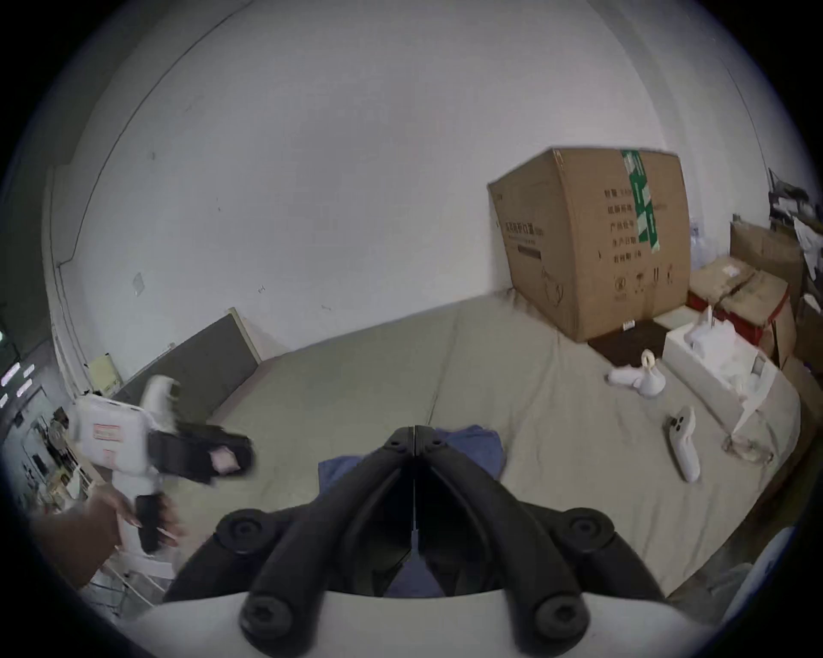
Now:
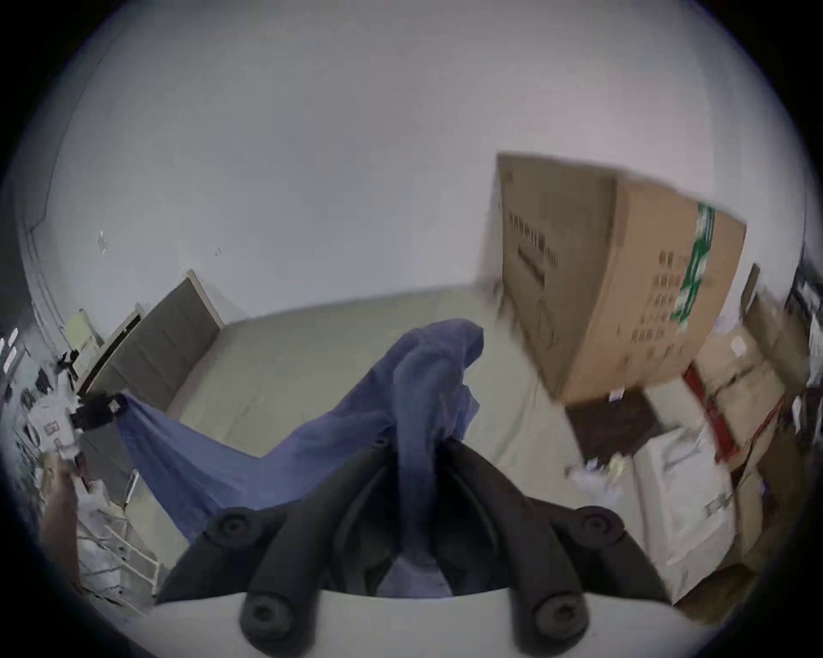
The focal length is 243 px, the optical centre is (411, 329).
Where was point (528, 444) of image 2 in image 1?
[565, 371]
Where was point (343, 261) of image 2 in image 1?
[376, 287]
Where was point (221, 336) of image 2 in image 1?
[260, 368]
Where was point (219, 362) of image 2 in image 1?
[260, 383]
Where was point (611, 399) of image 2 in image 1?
[625, 328]
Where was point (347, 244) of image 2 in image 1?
[379, 272]
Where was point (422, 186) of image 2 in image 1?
[435, 218]
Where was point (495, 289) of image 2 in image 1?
[508, 292]
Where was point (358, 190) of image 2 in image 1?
[385, 226]
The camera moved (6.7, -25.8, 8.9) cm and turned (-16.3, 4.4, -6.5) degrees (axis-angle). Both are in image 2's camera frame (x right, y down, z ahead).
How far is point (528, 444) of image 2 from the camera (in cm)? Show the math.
In image 1: (565, 371)
Lens distortion: too large to triangulate
Estimated depth ~ 44.5 cm
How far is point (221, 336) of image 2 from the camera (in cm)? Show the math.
In image 1: (260, 368)
Lens distortion: too large to triangulate
Estimated depth ~ 105.8 cm
